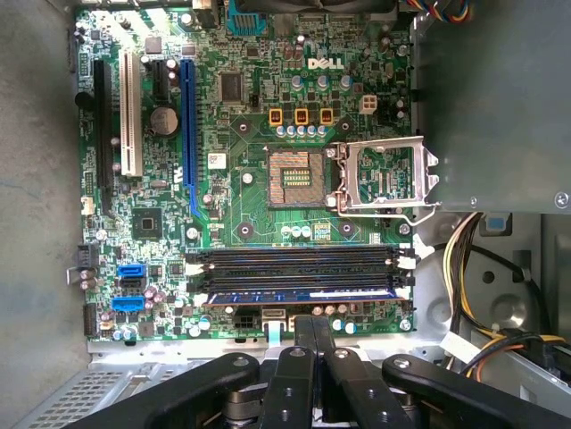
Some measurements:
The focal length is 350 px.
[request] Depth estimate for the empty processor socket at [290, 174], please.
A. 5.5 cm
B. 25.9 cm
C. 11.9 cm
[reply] B.
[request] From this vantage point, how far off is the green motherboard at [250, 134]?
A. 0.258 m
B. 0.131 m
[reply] A.
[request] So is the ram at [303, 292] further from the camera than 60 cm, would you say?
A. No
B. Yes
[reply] A.
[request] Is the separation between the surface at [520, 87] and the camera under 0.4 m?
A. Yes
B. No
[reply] A.
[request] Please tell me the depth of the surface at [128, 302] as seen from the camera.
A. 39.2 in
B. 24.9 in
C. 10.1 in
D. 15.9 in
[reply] C.
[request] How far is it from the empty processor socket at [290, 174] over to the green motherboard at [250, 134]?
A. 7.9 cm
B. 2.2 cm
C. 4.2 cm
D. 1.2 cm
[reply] C.
